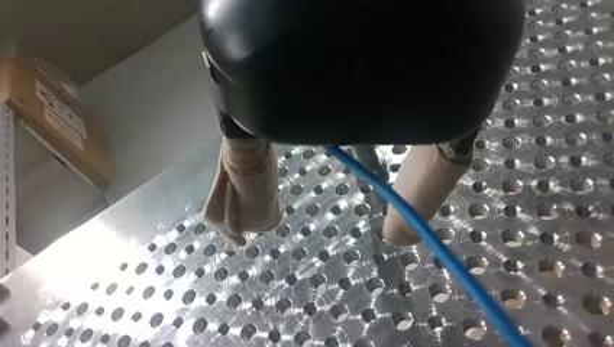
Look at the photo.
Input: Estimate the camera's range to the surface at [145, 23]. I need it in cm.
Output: 215.3 centimetres
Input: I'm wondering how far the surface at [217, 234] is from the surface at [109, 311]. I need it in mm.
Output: 73 millimetres
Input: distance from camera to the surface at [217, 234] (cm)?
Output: 25.5 centimetres
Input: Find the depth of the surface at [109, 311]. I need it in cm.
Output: 24.7 centimetres
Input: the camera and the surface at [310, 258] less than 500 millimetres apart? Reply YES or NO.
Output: YES
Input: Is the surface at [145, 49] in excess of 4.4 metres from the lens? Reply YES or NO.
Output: NO
